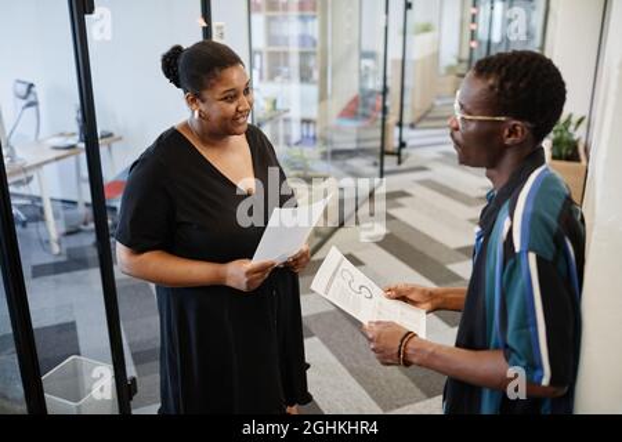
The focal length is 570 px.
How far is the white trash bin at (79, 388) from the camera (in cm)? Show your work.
Opposite edges: (42, 383), (114, 383)
True size ≈ 27.6 cm
Size in the image = 114 - 42 = 72 px
Depth = focal length * true size / size in the image = 570 * 27.6 / 72 = 218.5 cm
